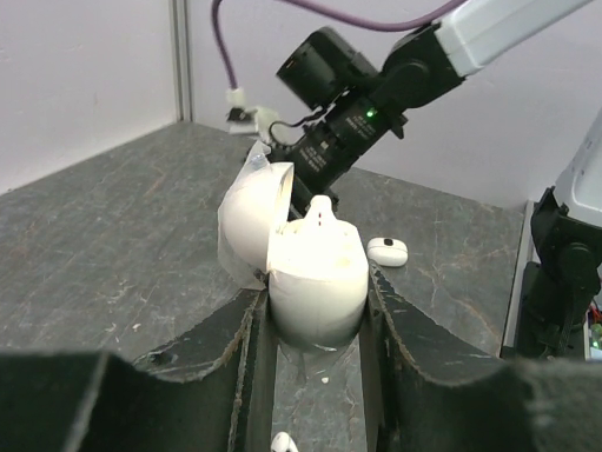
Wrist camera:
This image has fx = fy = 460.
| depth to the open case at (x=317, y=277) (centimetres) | 10.2 |
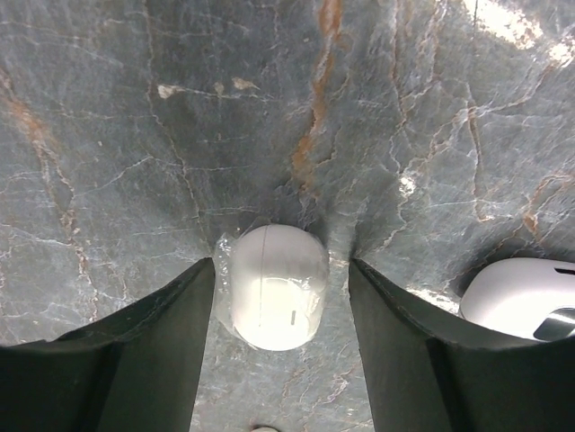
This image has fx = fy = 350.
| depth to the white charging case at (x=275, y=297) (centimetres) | 13.1 |
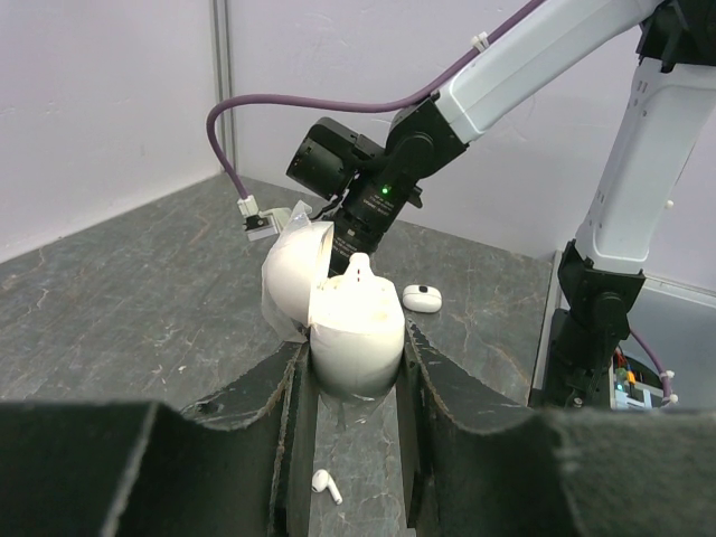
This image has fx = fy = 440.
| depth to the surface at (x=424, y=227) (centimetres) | 82.9 |
